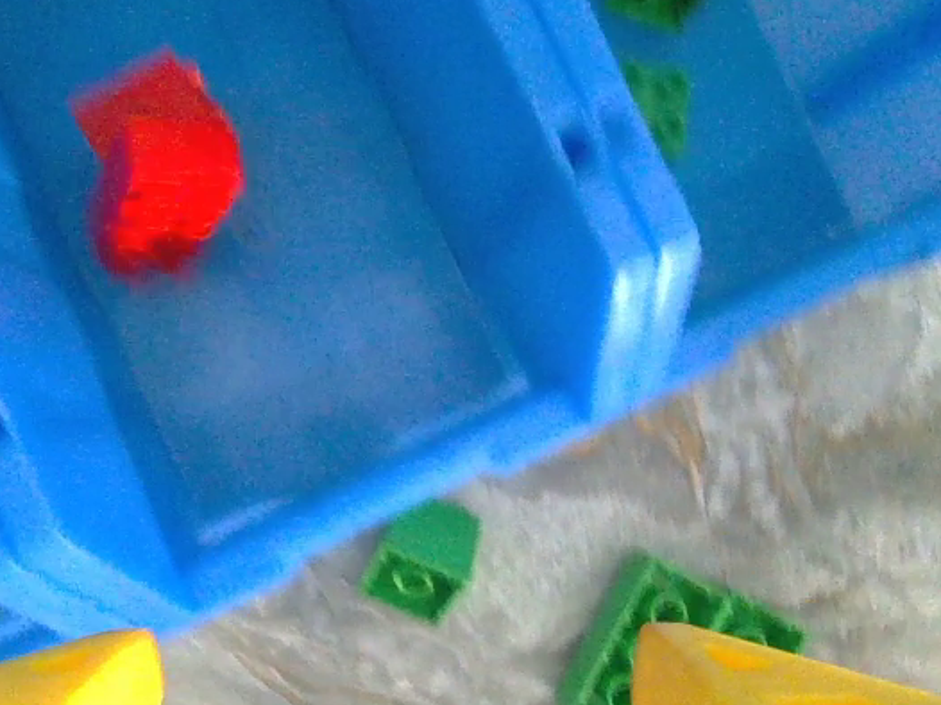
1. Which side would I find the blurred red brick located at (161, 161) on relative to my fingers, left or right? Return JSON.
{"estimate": "left"}
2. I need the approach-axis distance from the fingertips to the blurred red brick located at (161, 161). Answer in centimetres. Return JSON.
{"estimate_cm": 16.0}
